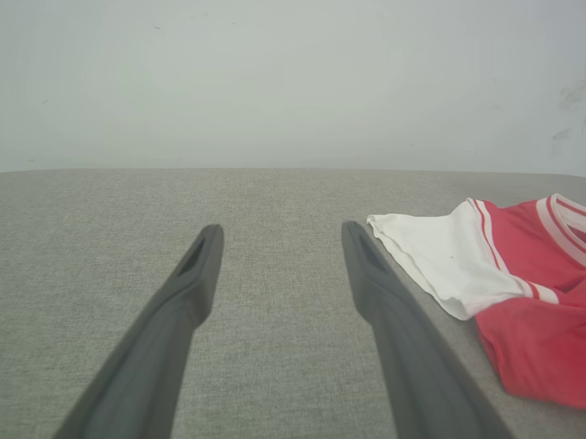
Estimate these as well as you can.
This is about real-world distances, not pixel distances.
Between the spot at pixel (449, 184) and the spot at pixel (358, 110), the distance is 9.6 inches.
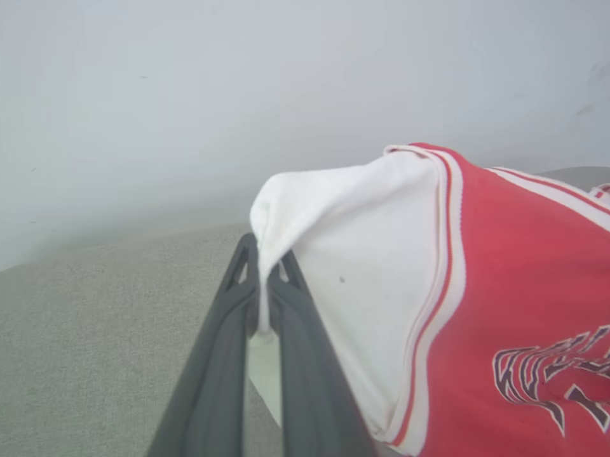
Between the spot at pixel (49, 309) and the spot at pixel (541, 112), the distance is 33.1 inches.
